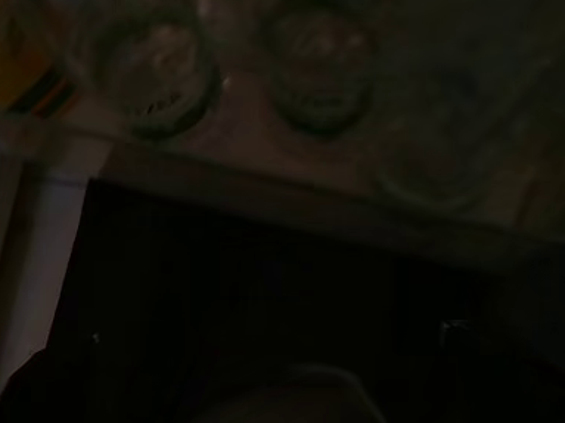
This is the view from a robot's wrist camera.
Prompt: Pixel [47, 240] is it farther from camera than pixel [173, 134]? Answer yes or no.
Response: Yes

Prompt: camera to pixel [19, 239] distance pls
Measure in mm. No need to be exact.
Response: The depth of pixel [19, 239] is 422 mm.

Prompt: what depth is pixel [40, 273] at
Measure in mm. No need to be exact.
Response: The camera's distance to pixel [40, 273] comes out to 415 mm.

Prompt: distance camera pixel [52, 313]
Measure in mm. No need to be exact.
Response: Pixel [52, 313] has a depth from the camera of 403 mm.

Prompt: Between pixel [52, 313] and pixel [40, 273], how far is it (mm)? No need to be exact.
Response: The straight-line distance between pixel [40, 273] and pixel [52, 313] is 32 mm.

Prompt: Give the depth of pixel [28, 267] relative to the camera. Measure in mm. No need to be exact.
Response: The depth of pixel [28, 267] is 417 mm.

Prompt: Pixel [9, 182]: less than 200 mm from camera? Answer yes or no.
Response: No

